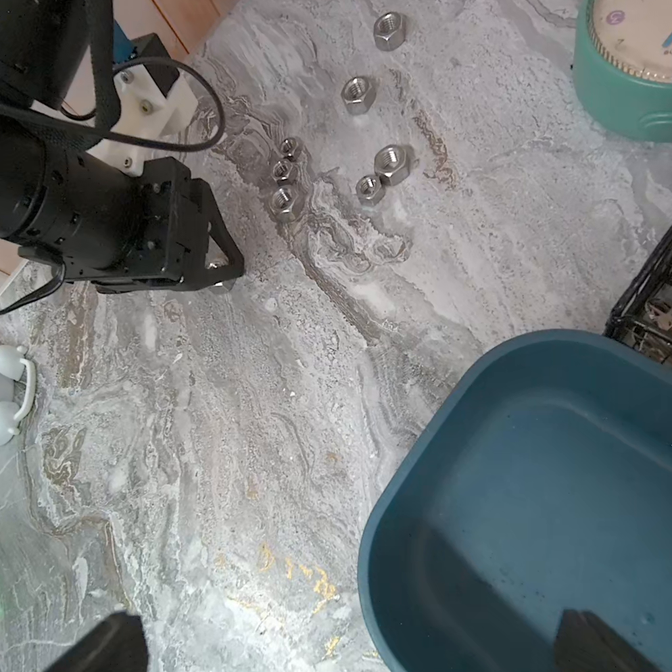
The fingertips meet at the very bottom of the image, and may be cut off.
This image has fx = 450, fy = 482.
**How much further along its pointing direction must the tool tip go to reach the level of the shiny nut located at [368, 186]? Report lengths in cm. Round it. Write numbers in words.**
thirty centimetres

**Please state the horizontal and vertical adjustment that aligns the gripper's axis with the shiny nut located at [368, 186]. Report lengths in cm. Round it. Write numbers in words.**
one centimetre to the right, then five centimetres up

